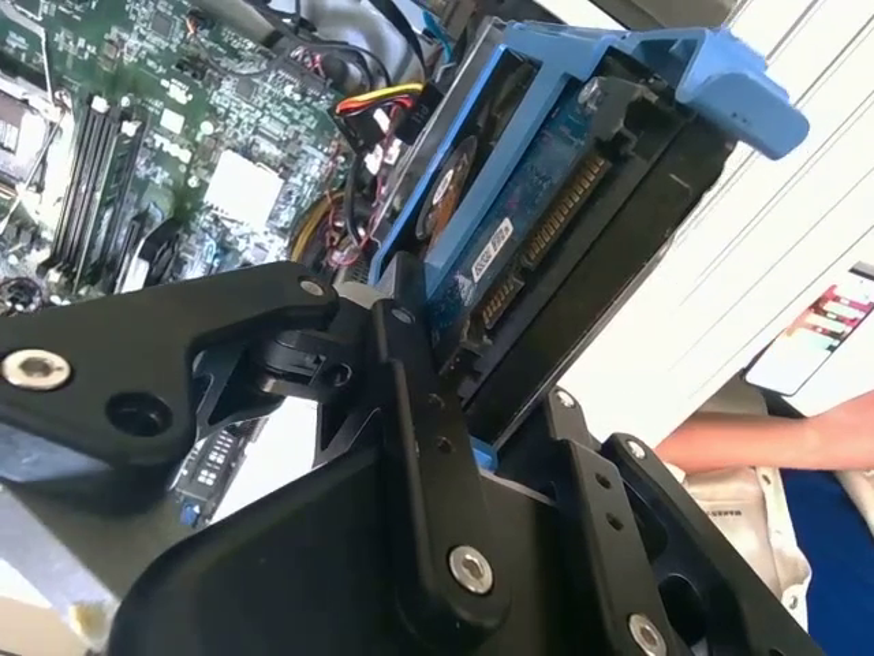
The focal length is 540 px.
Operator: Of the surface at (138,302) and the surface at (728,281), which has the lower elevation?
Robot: surface at (728,281)
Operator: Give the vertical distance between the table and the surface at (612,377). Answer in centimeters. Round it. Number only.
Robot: 0
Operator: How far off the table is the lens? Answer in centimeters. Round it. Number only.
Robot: 39
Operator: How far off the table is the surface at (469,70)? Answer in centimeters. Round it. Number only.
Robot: 14
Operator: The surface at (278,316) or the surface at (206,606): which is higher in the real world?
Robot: surface at (206,606)
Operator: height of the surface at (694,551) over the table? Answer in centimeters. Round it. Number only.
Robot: 34
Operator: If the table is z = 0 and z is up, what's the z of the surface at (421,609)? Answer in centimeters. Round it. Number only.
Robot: 36
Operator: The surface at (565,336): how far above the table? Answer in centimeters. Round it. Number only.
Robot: 30
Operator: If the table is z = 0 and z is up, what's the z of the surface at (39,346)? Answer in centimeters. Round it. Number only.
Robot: 34
